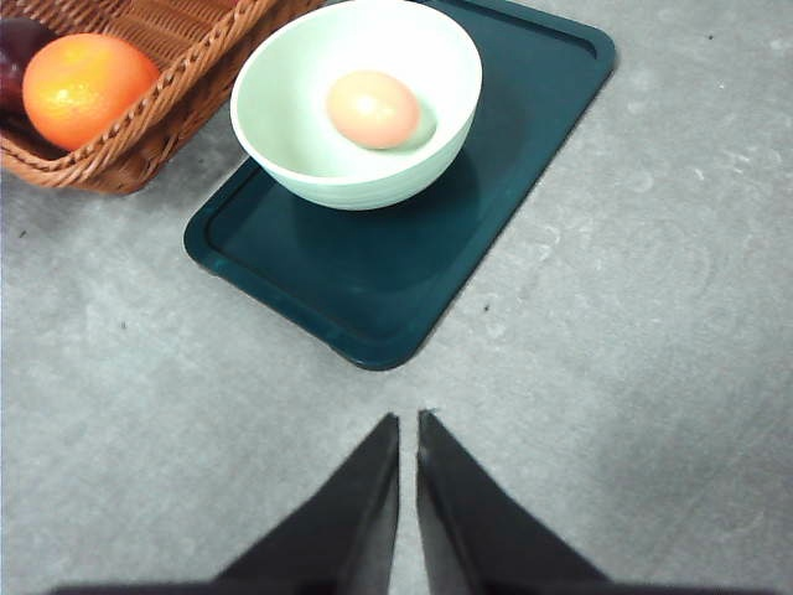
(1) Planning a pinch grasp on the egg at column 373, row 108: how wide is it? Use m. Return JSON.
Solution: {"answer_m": 0.057}
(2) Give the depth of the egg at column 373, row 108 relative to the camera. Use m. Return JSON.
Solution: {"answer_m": 0.318}
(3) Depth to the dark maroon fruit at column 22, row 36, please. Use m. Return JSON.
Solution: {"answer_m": 0.359}
